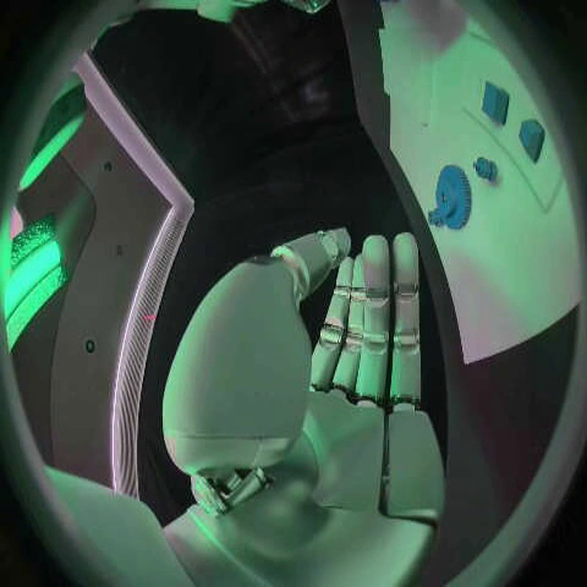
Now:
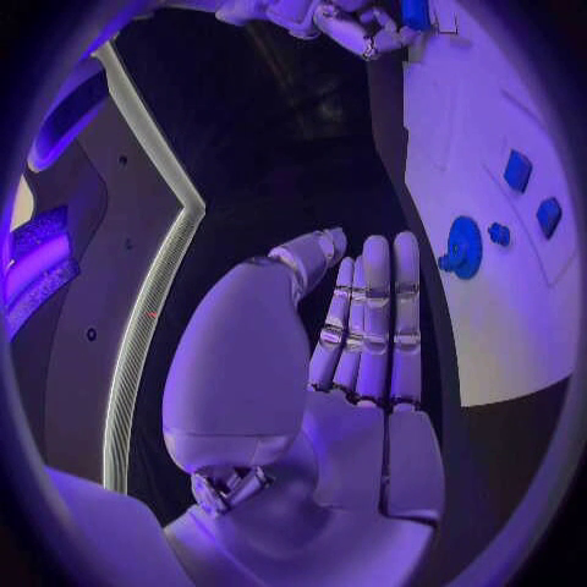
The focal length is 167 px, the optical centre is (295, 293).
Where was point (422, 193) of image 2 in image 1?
[407, 154]
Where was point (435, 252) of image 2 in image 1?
[425, 210]
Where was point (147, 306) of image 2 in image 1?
[143, 307]
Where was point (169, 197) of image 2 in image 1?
[157, 198]
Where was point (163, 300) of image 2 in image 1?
[158, 302]
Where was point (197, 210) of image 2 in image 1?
[186, 207]
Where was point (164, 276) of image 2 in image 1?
[158, 278]
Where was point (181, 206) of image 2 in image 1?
[169, 205]
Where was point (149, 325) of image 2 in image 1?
[147, 327]
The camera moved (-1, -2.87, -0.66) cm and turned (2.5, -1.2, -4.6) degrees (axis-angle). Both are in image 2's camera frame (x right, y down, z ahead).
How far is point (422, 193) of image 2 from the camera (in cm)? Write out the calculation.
In image 1: (407, 154)
Lens distortion: too large to triangulate
Estimated depth ≈ 23.6 cm
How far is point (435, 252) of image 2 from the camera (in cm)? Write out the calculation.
In image 1: (425, 210)
Lens distortion: too large to triangulate
Estimated depth ≈ 21.9 cm
